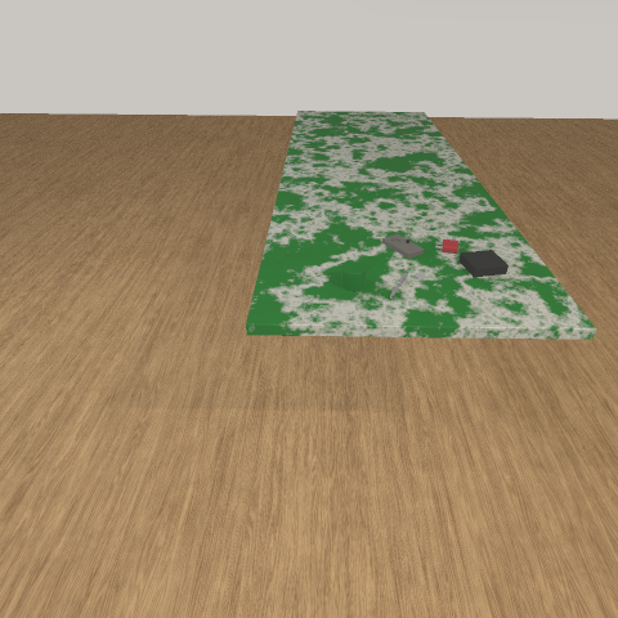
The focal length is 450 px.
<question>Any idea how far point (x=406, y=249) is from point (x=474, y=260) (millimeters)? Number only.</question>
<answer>171</answer>
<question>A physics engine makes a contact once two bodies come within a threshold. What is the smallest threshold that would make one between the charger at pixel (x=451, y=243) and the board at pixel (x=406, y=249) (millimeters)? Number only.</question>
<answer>37</answer>
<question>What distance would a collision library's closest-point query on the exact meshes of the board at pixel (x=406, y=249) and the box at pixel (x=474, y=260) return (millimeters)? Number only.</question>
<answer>91</answer>
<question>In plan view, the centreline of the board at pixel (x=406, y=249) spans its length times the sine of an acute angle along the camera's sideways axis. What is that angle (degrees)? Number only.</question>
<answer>31</answer>
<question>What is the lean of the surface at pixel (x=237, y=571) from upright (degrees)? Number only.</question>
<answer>90</answer>
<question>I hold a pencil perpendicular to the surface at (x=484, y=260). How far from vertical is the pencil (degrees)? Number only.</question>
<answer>1</answer>
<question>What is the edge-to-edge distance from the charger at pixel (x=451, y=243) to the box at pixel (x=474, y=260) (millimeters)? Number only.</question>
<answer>35</answer>
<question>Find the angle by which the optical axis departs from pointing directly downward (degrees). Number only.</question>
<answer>55</answer>
